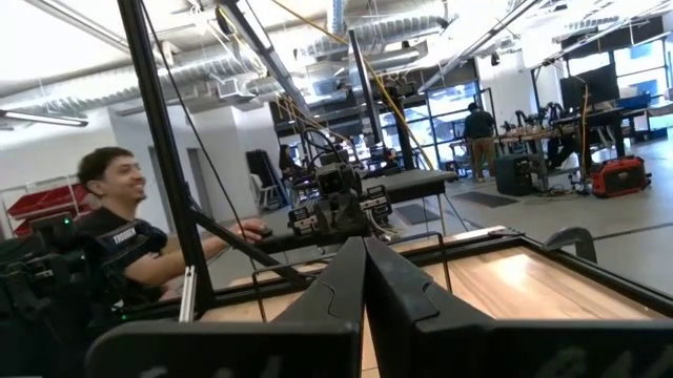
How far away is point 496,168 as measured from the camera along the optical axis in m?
4.356

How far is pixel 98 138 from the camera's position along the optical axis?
4.311 m

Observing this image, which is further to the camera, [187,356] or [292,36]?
[292,36]

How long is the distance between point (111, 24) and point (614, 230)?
15.824 ft

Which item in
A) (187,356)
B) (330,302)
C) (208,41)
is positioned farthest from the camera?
(208,41)

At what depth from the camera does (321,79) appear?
4.942 metres

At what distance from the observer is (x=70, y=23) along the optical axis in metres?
2.990

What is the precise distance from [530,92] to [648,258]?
339.7 cm

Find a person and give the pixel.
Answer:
(116,210)

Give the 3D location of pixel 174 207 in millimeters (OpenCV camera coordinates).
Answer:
(-336, 34, 717)

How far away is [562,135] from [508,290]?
3.997 metres

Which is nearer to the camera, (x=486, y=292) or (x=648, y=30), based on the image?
(x=486, y=292)

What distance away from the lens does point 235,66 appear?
13.620ft

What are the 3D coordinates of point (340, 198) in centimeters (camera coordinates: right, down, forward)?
(1.1, 1.4, 59.7)

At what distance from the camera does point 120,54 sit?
3773 mm

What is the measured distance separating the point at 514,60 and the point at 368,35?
7.739 feet

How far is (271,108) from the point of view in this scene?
5171 mm

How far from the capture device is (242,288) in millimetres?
809
